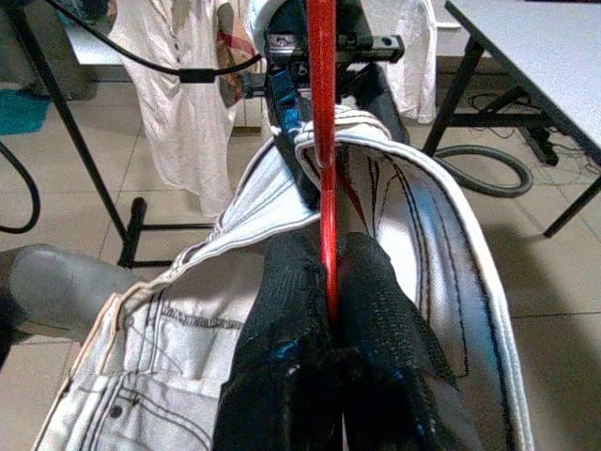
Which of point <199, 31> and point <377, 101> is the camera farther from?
point <199, 31>

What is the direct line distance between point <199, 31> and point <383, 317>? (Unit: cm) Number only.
72.3

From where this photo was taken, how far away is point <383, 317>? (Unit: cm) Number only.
6.3

